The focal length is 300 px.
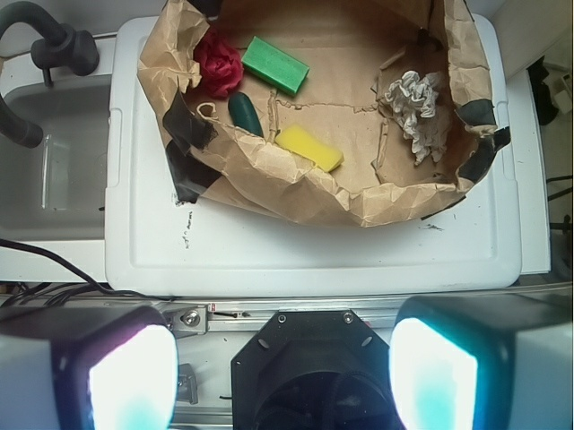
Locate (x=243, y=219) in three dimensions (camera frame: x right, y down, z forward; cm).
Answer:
(-2.8, 0.0, 28.9)

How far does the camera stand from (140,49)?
302 mm

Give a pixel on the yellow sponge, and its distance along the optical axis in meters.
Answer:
(309, 148), 0.266 meters

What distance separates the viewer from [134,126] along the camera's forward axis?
296 millimetres

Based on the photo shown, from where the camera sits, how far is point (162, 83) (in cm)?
19.2

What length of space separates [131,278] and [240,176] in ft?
0.557

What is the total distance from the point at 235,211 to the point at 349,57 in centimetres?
19.7

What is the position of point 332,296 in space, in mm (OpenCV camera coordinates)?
(58, 75, 285)

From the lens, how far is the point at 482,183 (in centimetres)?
29.3

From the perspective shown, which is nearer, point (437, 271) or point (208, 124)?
point (208, 124)

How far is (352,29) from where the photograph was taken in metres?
0.294

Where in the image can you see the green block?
[276, 64]

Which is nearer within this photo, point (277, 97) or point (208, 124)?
point (208, 124)

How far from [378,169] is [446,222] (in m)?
0.087

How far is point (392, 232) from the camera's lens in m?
0.289

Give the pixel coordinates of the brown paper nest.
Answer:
[297,193]

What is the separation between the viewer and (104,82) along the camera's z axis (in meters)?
0.303

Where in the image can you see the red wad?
(220, 63)

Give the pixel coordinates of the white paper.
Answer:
[416,113]

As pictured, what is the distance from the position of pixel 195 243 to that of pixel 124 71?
19.7 centimetres

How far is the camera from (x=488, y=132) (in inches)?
7.18
